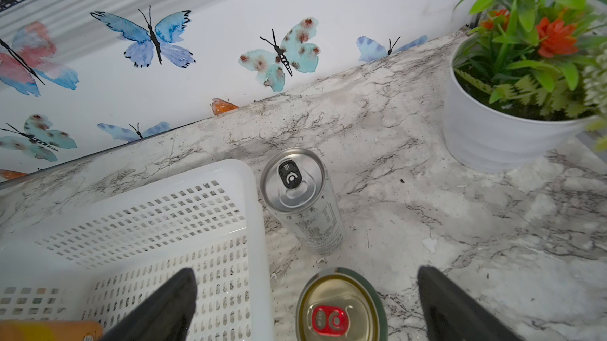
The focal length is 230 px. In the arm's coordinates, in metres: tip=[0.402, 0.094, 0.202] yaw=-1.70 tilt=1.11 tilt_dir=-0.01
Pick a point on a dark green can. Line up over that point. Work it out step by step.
Dark green can: at (338, 317)
Going straight down, the gripper lands at: (331, 303)
Error right in the image ≈ 0.004 m
Error up in the image ≈ -0.008 m
Image right, in the arm's axes = (cos(yaw), sin(yaw)) = (cos(-1.70), sin(-1.70)) = (-0.129, -0.992)
Image up, in the arm's axes = (-sin(yaw), cos(yaw)) = (0.992, -0.129)
Move = error right × image right + error up × image up = 0.004 × (-0.129, -0.992) + (-0.008) × (0.992, -0.129) = (-0.008, -0.003) m
Target = tip + move = (0.402, 0.094) + (-0.008, -0.003) = (0.394, 0.091) m
Distance to move = √((-0.008)² + (-0.003)²) = 0.009 m
Lined up to begin with (within 0.02 m)? 0.009 < 0.02, so yes
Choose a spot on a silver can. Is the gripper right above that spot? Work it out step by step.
Silver can: at (299, 192)
Going straight down, the gripper lands at: (331, 303)
Error right in the image ≈ -0.015 m
Error up in the image ≈ 0.065 m
Image right, in the arm's axes = (cos(yaw), sin(yaw)) = (cos(-1.70), sin(-1.70)) = (-0.129, -0.992)
Image up, in the arm's axes = (-sin(yaw), cos(yaw)) = (0.992, -0.129)
Move = error right × image right + error up × image up = -0.015 × (-0.129, -0.992) + 0.065 × (0.992, -0.129) = (0.066, 0.006) m
Target = tip + move = (0.402, 0.094) + (0.066, 0.006) = (0.468, 0.100) m
Distance to move = √(0.066² + 0.006²) = 0.066 m
Lined up (within 0.02 m)? 0.066 ≥ 0.02, so no
